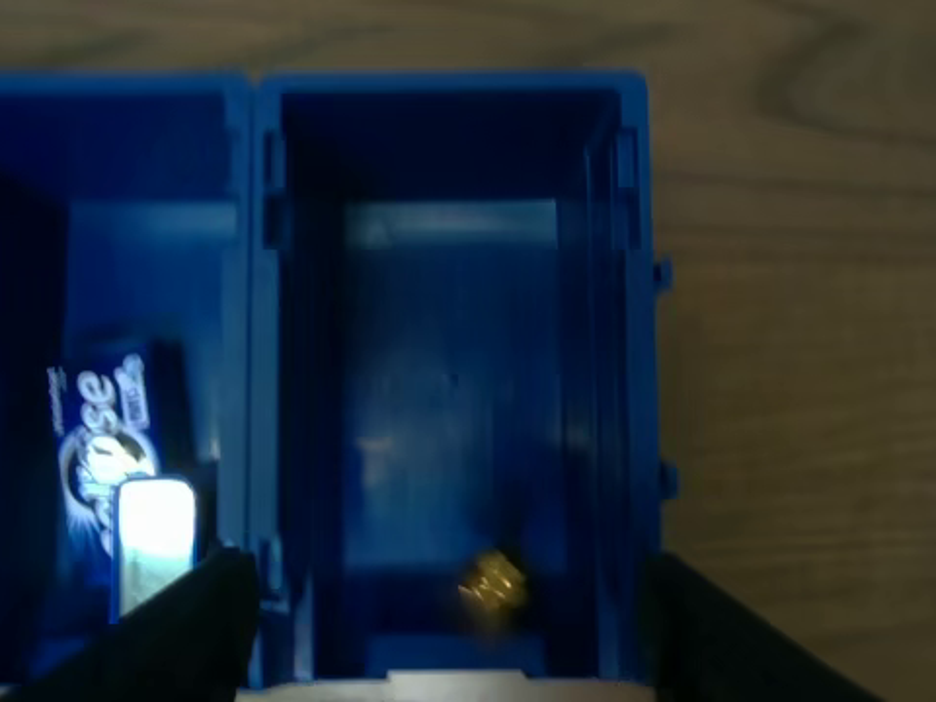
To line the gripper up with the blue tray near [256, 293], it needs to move 51 millimeters left.
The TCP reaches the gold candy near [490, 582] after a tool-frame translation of 10 millimeters right, 95 millimeters down and 81 millimeters forward.
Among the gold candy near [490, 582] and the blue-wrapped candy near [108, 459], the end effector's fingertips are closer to the gold candy.
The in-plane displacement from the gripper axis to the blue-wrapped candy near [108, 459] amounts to 114 millimeters left and 52 millimeters down.
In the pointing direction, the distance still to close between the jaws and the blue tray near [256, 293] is 74 millimeters.
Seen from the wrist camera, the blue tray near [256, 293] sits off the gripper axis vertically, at 12 millimeters up.
